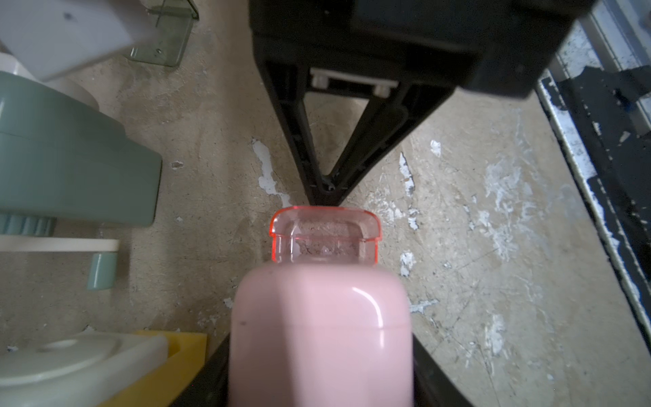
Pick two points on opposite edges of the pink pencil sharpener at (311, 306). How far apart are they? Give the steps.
Physical span ≈ 5.0 cm
Edges: (233, 306), (408, 306)
Apparent span = 408 − 233 = 175 px
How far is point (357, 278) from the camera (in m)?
0.065
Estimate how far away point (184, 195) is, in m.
0.163
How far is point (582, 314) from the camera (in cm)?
12.5
